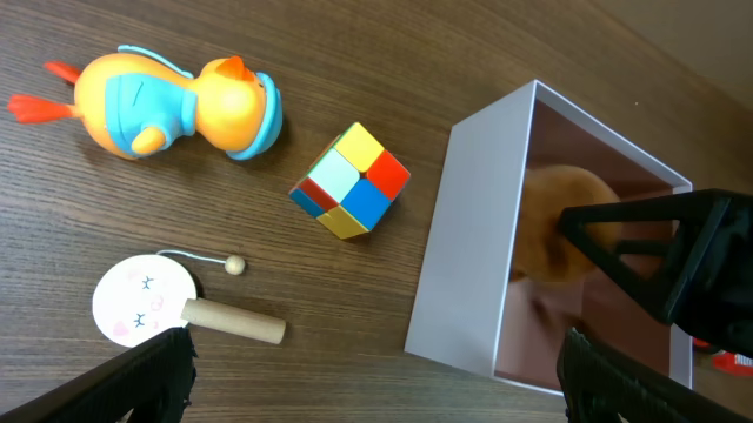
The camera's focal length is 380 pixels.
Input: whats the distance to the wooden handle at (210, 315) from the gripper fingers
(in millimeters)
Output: Distance is 155mm.
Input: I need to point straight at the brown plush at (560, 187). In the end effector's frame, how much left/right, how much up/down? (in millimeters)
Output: Move 132mm right and 32mm down.
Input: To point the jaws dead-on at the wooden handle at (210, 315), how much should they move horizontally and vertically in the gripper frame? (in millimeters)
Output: Move 94mm left and 75mm down.
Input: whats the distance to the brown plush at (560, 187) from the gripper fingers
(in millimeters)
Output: Distance is 227mm.
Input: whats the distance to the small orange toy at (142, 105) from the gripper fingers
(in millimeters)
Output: Distance is 170mm.
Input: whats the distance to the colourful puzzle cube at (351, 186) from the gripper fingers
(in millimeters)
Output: Distance is 143mm.
